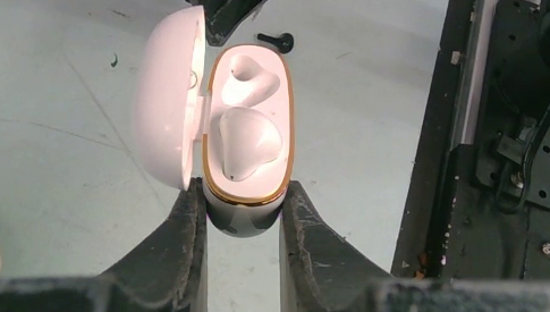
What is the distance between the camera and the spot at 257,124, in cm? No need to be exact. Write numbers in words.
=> twelve centimetres
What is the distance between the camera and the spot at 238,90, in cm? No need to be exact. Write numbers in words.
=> thirteen centimetres
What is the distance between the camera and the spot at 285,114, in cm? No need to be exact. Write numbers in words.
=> twelve centimetres
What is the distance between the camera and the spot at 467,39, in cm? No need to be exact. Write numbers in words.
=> forty-five centimetres
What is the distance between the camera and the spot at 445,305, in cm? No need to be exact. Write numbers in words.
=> three centimetres
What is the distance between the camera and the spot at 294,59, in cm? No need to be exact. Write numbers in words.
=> forty-one centimetres
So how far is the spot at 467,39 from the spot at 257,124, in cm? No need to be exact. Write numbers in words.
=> forty centimetres
